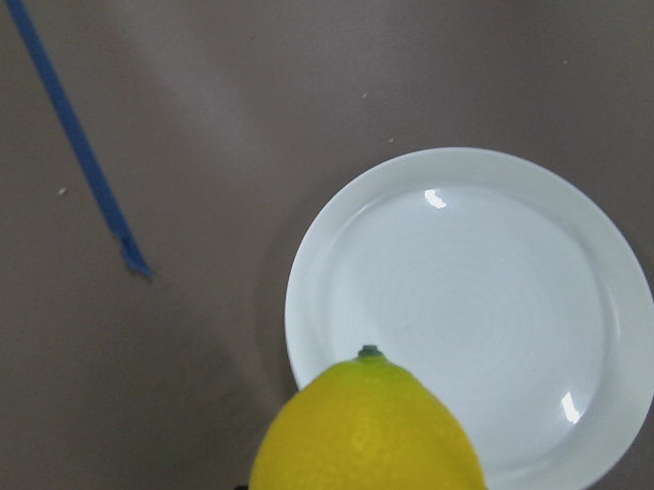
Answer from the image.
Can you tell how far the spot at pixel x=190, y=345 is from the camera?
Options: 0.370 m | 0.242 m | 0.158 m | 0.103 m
0.242 m
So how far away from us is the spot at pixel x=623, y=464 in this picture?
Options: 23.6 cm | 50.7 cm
23.6 cm
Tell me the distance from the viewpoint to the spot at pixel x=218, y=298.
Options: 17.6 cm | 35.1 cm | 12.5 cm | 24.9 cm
24.9 cm
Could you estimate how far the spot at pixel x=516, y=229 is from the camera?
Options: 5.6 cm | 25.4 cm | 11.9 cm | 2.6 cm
25.4 cm
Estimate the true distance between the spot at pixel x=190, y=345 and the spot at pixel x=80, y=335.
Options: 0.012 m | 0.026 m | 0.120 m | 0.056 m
0.056 m
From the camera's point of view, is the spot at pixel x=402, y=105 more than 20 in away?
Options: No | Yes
No
